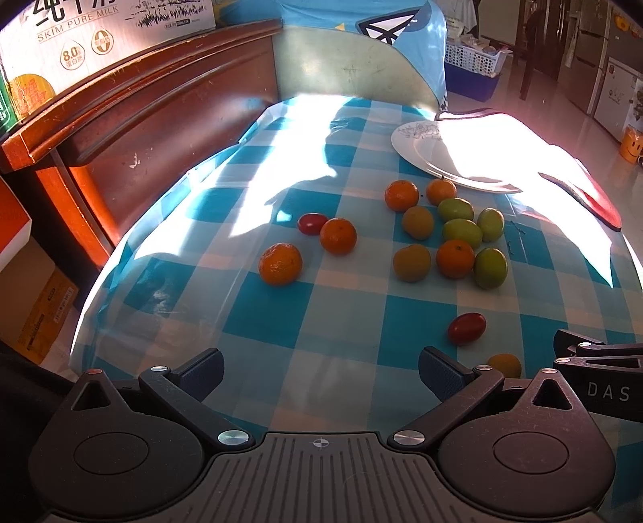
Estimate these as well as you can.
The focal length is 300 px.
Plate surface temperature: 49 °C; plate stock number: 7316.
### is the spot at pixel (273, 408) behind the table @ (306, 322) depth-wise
no

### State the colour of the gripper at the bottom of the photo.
The gripper is black.

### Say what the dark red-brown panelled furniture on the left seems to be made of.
Polished wood

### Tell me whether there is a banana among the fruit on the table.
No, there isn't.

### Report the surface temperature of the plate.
The plate's surface temperature is 49 °C.

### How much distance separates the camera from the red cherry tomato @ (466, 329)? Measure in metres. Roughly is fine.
0.18 meters

